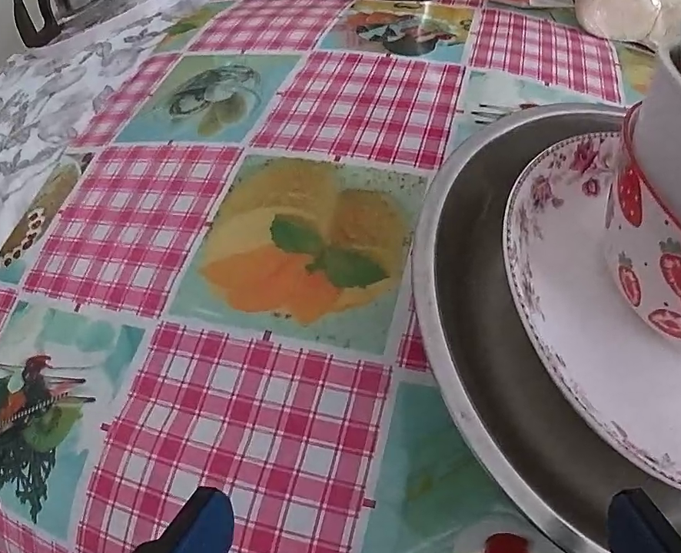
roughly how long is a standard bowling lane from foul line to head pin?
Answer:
60 feet, about 18 meters
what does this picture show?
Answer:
a table with a colorful checked tablecloth and some stacked dishes on a round metal tray, seen from a gripper's camera.
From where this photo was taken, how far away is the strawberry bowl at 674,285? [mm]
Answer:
Roughly 129 millimeters.
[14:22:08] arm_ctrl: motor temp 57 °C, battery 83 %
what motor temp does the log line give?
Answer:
57 °c
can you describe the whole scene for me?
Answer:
a table is covered with a shiny cloth that mixes pink and white checks with squares of food pictures. on the right, a round metal tray or pan holds a white floral dish with a strawberry-patterned piece on it. two dark gripper tips with some blue poke in at the bottom edge.
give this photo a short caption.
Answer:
dishes on a patterned tablecloth
